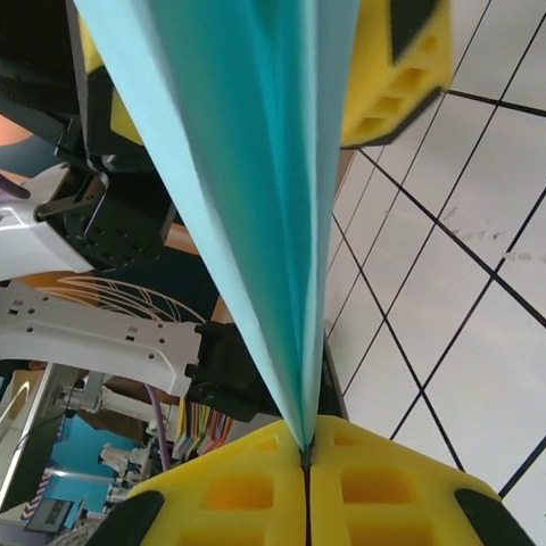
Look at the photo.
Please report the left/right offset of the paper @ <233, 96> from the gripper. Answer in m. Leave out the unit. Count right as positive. -0.010
